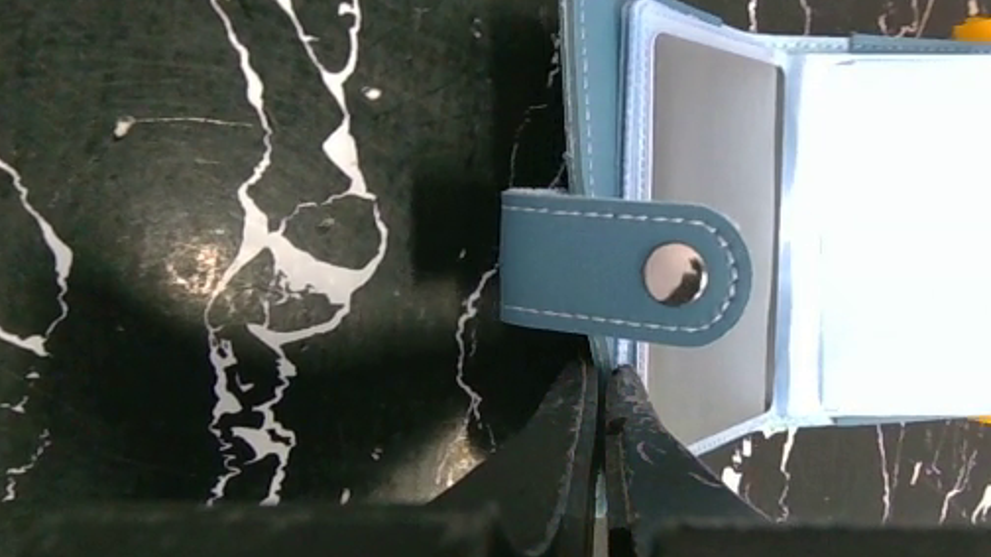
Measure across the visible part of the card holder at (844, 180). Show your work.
Real size ≈ 9.5 cm
Opposite edges: (734, 435), (807, 38)
Size in pixels = √((807 − 734)² + (435 − 38)²) = 404 px
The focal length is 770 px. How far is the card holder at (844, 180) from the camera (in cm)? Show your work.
Distance from the camera = focal length × real size ÷ size in pixels = 770 × 9.5 ÷ 404 = 18.1 cm
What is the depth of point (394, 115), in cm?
13.9
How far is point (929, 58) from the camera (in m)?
0.18
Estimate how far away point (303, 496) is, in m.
0.13
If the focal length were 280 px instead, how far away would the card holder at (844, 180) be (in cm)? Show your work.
Distance from the camera = focal length × real size ÷ size in pixels = 280 × 9.5 ÷ 404 = 6.6 cm
